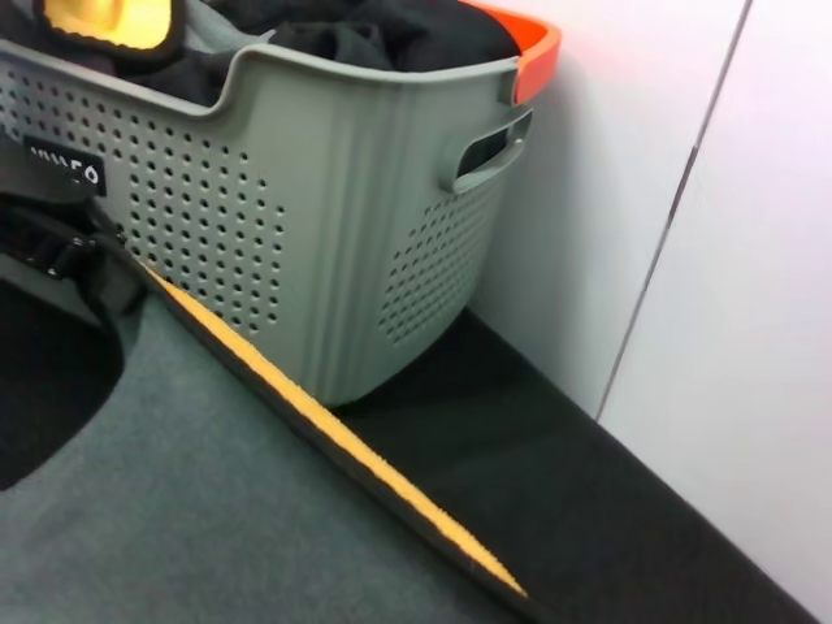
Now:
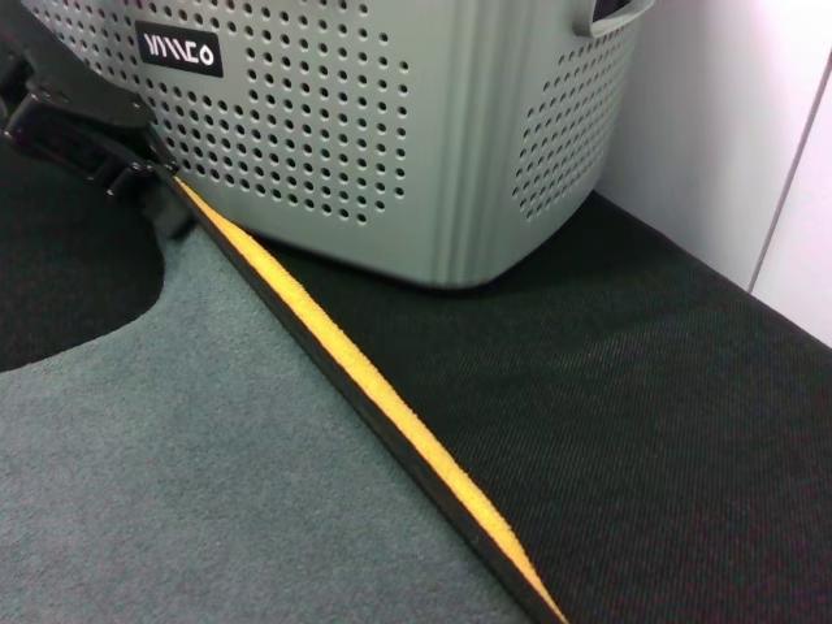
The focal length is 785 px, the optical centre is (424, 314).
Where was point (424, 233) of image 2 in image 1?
[294, 356]
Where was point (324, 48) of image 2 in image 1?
[205, 185]
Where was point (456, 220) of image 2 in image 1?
[326, 346]
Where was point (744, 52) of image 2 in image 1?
[597, 202]
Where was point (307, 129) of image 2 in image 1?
[186, 252]
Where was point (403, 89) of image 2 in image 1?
[279, 229]
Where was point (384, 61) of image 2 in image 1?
[261, 203]
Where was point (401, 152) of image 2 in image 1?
[275, 283]
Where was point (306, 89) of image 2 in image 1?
[186, 217]
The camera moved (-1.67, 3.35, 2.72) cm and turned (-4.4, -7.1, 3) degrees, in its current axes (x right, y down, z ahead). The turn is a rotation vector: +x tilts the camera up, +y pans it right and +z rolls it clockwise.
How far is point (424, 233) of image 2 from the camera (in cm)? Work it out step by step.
Same point in image 1: (294, 356)
Lens distortion: small
Without the rotation = (294, 356) rotated by (4.4, 7.1, -3) degrees = (393, 300)
Shift in y = 300 - 233 = 67 px
Pixels from centre = 300 - 314 = -14 px
Depth = (focal length · move down - pixels from centre · move ahead) / shift = (785 · 3.35 - (-14) · 2.72) / 67 = (2629.75 - (-38.08)) / 67 = 2667.83 / 67 = 39.8 cm
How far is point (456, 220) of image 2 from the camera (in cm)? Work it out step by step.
Same point in image 1: (326, 346)
Lens distortion: small
Without the rotation = (326, 346) rotated by (4.4, 7.1, -3) degrees = (424, 288)
Shift in y = 288 - 220 = 68 px
Pixels from centre = 288 - 314 = -26 px
Depth = (focal length · move down - pixels from centre · move ahead) / shift = (785 · 3.35 - (-26) · 2.72) / 68 = (2629.75 - (-70.72)) / 68 = 2700.47 / 68 = 39.7 cm
